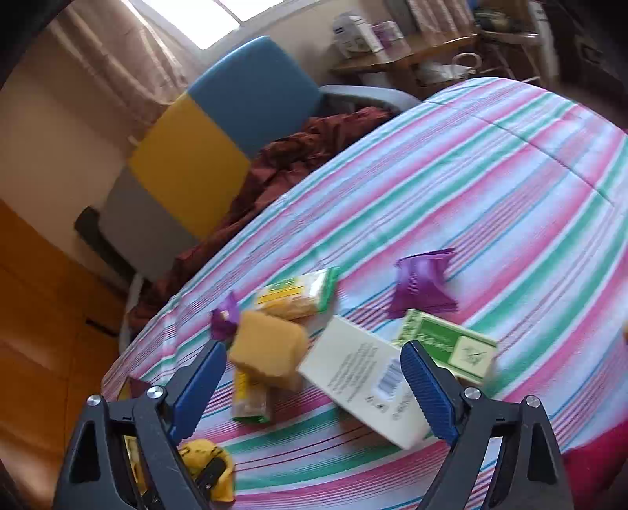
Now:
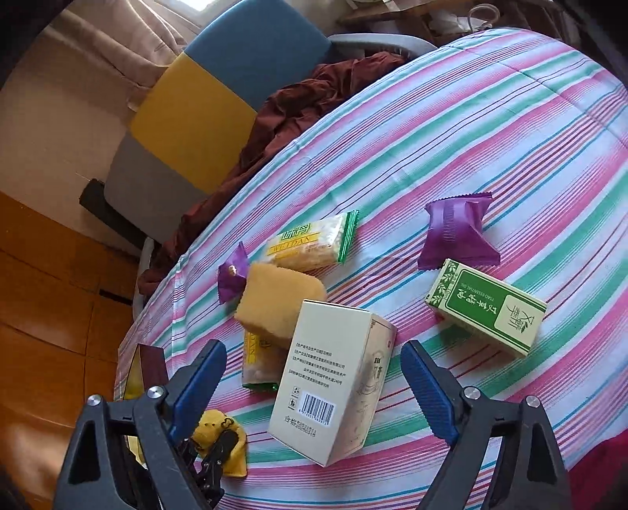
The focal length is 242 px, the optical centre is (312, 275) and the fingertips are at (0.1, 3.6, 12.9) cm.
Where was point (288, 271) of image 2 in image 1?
[275, 319]
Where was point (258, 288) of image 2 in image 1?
[249, 333]
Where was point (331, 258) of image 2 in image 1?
[313, 309]
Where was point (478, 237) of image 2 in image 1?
[437, 290]
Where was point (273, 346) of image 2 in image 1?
[261, 384]
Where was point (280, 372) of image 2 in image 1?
[267, 407]
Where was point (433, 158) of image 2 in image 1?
[406, 217]
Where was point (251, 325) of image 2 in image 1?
[242, 364]
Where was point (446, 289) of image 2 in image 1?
[408, 334]
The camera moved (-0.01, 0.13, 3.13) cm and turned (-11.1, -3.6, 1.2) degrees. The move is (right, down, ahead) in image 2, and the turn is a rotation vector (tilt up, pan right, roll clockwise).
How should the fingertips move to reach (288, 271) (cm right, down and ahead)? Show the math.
Match in image 1: (275, 319)
Lens distortion: small
With the camera's turn undone = (275, 319) rotated by (11.1, 3.6, -1.2) degrees = (291, 272)
Parallax in x = 291 − 288 = 3 px, too small to triangulate
Depth ≈ 19.4 cm
Right of the camera = (x − centre x) × depth ÷ focal length = (288 − 312) × 19.4 ÷ 242 = -1.9 cm
Down from the camera = (y − centre y) × depth ÷ focal length = (271 − 275) × 19.4 ÷ 242 = -0.3 cm
Offset = (right, down, depth) − fingertips = (-1.9, -0.3, 19.4) − (0.1, 3.6, 12.9) = (-2.0, -3.9, 6.5) cm
Between the fingers? no
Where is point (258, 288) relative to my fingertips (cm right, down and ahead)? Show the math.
Match in image 1: (249, 333)
Lens distortion: small
With the camera's turn undone = (249, 333) rotated by (11.1, 3.6, -1.2) degrees = (267, 286)
Parallax in x = 267 − 258 = 9 px, too small to triangulate
Depth ≈ 19.4 cm
Right of the camera = (x − centre x) × depth ÷ focal length = (258 − 312) × 19.4 ÷ 242 = -4.3 cm
Down from the camera = (y − centre y) × depth ÷ focal length = (288 − 275) × 19.4 ÷ 242 = 1.0 cm
Offset = (right, down, depth) − fingertips = (-4.3, 1.0, 19.4) − (0.1, 3.6, 12.9) = (-4.4, -2.6, 6.5) cm
Between the fingers? no
